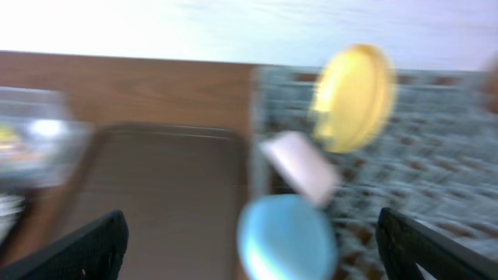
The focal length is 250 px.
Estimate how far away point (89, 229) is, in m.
0.076
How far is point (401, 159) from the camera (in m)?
0.470
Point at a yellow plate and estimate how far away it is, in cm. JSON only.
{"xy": [355, 94], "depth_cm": 41.1}
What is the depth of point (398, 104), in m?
0.531
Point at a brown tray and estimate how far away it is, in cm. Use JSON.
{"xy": [163, 175], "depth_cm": 45.1}
